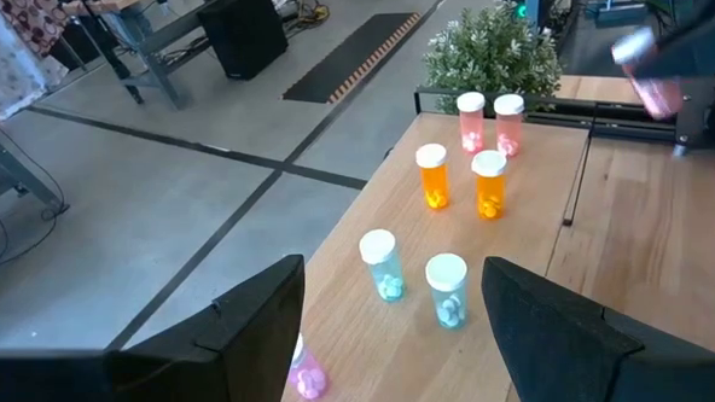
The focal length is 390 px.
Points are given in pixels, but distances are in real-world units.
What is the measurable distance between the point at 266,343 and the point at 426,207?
0.320 metres

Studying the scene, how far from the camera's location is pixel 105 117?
10.876 feet

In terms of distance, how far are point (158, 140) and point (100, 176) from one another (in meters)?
0.445

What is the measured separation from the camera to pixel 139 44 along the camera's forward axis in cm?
277.0

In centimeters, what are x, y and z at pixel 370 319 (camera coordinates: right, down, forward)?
(1.0, 9.4, 30.9)

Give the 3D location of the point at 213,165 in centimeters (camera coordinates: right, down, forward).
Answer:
(-88.3, -21.3, 241.6)

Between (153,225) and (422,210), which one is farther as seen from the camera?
(153,225)

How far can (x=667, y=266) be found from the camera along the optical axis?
429 millimetres

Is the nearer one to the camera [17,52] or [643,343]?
[643,343]

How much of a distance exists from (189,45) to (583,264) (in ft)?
12.325

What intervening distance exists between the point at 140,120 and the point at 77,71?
5.495ft

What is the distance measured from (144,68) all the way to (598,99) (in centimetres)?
374.3

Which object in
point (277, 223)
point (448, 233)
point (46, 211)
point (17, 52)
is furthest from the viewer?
point (17, 52)

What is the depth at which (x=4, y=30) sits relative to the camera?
132.05 inches

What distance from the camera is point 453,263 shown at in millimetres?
256

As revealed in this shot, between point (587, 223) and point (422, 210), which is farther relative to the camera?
point (587, 223)

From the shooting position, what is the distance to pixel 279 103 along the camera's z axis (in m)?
2.794

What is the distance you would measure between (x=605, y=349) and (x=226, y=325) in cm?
6.2

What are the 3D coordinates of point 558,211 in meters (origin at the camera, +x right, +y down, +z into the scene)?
(0.177, 0.010, 0.339)

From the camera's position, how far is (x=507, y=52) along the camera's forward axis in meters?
0.495

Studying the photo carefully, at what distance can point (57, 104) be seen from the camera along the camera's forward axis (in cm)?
378.3

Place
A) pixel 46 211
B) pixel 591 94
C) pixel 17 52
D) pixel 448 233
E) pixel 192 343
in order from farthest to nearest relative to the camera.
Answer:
pixel 17 52 > pixel 46 211 > pixel 591 94 > pixel 448 233 > pixel 192 343

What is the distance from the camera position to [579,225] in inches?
19.66
